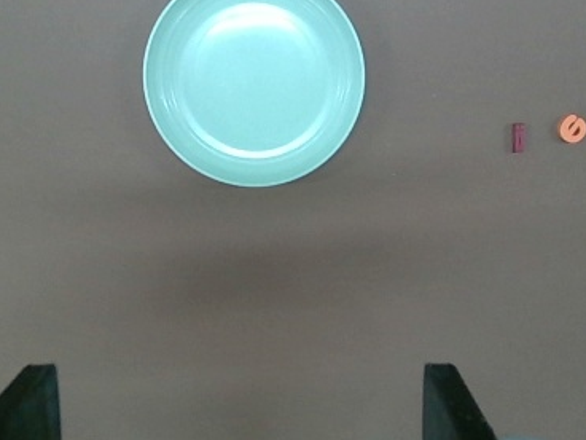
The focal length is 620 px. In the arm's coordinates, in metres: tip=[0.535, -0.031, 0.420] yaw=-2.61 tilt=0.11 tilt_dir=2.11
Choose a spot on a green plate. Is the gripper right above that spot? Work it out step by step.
Green plate: at (253, 99)
Going straight down, the gripper lands at: (270, 123)
Gap right in the picture ~ -0.015 m
Gap up in the picture ~ 0.023 m
Picture right, in the arm's axes = (cos(yaw), sin(yaw)) = (cos(-2.61), sin(-2.61)) = (-0.862, -0.507)
Picture up, in the arm's axes = (-sin(yaw), cos(yaw)) = (0.507, -0.862)
Move = gap right * picture right + gap up * picture up = -0.015 * (-0.862, -0.507) + 0.023 * (0.507, -0.862) = (0.025, -0.012) m
New position = tip + move = (0.535, -0.031) + (0.025, -0.012) = (0.560, -0.043) m
Distance to move = sqrt(0.025**2 + (-0.012)**2) = 0.028 m
Lined up (within 0.02 m)? 0.028 >= 0.02, so no
